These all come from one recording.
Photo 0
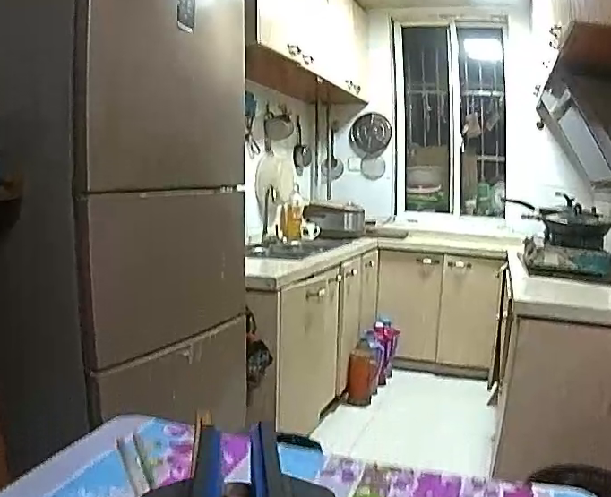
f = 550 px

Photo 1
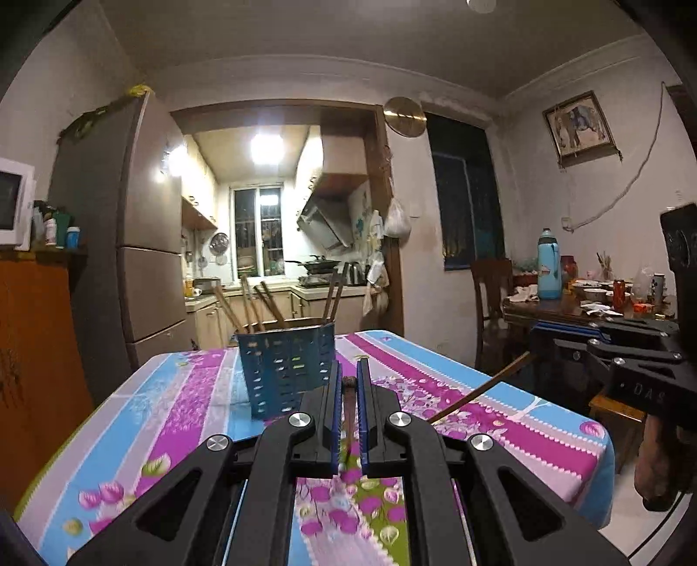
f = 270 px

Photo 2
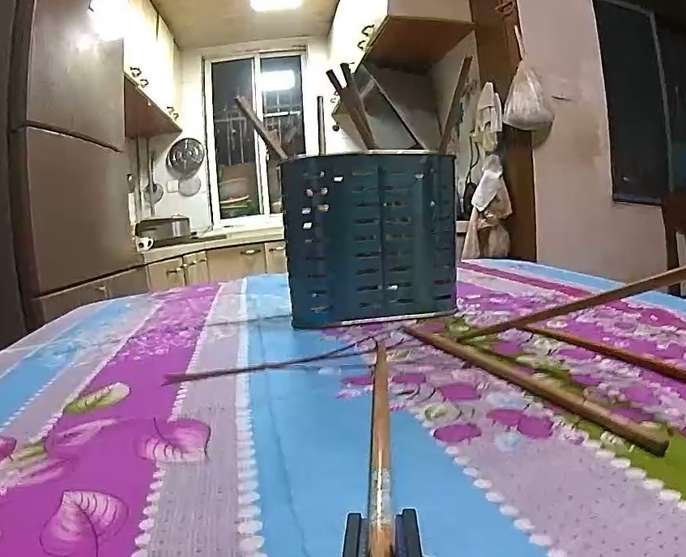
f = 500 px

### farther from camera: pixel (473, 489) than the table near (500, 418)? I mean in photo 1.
No.

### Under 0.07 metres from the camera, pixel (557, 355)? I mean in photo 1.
No.

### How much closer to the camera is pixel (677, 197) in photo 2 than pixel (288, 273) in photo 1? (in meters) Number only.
2.02

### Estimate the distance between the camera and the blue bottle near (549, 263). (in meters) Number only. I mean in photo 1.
1.03

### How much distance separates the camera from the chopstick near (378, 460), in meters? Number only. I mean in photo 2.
0.16

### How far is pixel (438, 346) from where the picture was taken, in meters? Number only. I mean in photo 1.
1.85

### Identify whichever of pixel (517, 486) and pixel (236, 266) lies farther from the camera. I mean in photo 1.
pixel (236, 266)

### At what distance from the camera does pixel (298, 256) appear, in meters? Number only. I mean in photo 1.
3.70

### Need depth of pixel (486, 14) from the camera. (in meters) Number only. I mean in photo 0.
3.31

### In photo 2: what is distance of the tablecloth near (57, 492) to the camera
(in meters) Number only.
0.16

